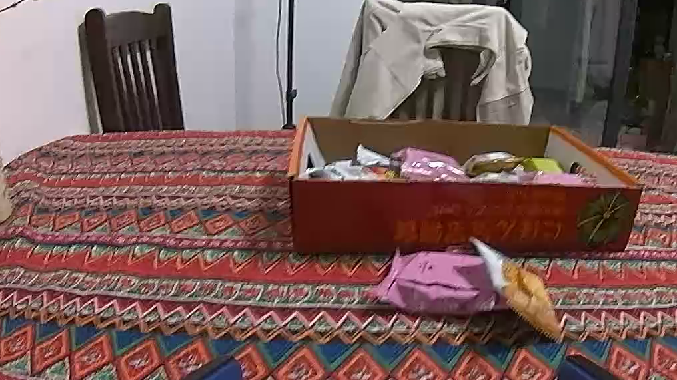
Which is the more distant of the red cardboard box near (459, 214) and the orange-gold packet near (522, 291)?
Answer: the red cardboard box
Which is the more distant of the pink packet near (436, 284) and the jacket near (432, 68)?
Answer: the jacket
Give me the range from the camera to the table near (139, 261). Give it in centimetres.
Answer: approximately 38.5 centimetres
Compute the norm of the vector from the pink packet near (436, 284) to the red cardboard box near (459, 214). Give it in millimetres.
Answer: approximately 89 millimetres
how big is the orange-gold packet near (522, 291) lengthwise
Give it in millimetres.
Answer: approximately 93 millimetres
